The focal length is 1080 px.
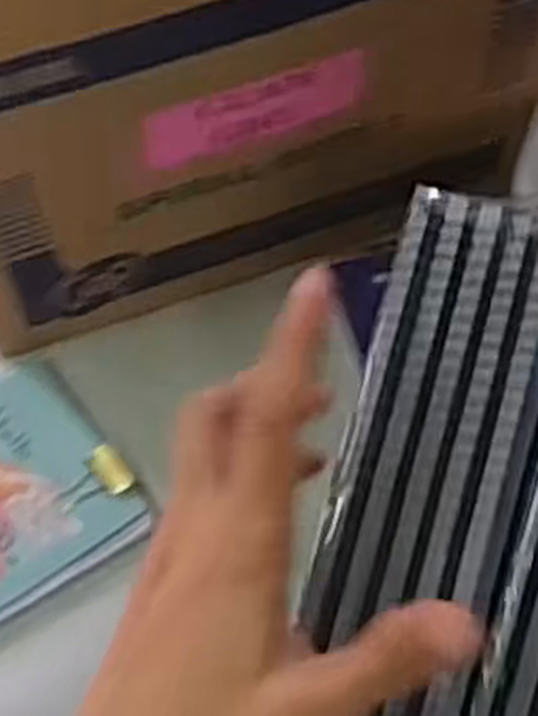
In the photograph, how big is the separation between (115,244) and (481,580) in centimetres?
47.7

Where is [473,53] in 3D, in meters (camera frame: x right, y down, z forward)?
(0.133, -0.195, 0.741)

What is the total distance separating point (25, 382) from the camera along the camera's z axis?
0.778 metres

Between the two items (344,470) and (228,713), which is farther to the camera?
(344,470)

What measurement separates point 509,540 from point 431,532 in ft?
0.081

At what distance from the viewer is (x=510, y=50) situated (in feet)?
2.440

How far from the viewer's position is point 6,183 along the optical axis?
26.29 inches

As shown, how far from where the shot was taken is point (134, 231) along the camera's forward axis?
76.3cm

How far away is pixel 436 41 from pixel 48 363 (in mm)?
342

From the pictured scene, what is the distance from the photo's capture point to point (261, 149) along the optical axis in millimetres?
717

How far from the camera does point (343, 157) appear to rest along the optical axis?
78.0 centimetres

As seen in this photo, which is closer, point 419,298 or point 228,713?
point 228,713

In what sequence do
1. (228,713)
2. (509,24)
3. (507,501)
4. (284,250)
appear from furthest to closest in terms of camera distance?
1. (284,250)
2. (509,24)
3. (507,501)
4. (228,713)

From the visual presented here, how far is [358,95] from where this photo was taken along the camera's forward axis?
726 mm

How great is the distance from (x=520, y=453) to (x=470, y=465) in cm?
1.6

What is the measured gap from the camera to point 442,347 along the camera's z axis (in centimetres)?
36.3

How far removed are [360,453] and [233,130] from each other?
14.85 inches

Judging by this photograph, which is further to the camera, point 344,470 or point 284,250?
point 284,250

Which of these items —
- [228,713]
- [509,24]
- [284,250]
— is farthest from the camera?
[284,250]

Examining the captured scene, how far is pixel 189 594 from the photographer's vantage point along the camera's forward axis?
29.5 cm

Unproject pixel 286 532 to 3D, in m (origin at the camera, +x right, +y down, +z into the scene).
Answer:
(0.005, 0.049, 0.300)

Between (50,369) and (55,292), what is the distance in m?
0.060

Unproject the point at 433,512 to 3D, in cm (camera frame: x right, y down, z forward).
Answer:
(5.3, 5.0, 35.0)
